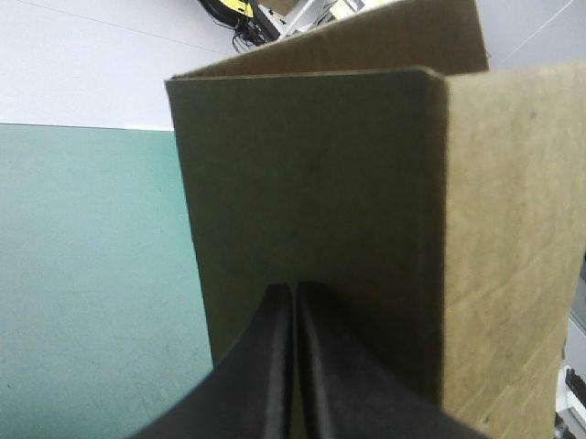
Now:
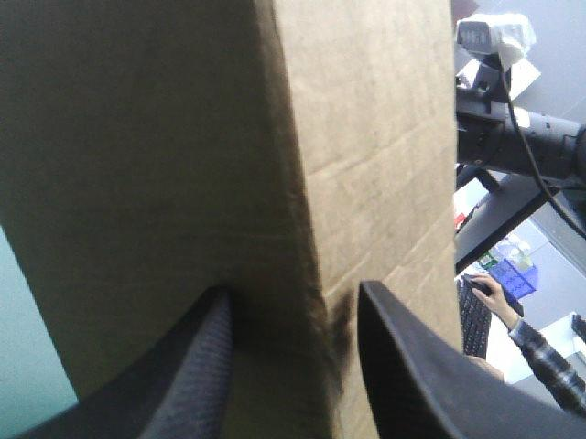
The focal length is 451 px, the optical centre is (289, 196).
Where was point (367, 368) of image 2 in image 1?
on the gripper
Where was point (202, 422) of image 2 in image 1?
on the gripper
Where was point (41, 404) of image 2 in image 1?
[47, 412]
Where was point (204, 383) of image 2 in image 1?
on the gripper
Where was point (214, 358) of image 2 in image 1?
on the gripper
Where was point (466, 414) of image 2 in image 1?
on the gripper
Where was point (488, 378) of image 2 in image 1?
on the gripper
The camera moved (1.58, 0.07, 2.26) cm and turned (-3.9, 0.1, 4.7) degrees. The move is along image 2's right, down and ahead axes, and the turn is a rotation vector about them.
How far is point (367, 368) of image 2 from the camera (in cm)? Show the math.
Same point in image 1: it moves with the camera, so can't triangulate
Depth ≈ 10.8 cm
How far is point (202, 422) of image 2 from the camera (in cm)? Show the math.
Same point in image 1: it moves with the camera, so can't triangulate
Depth ≈ 8.7 cm
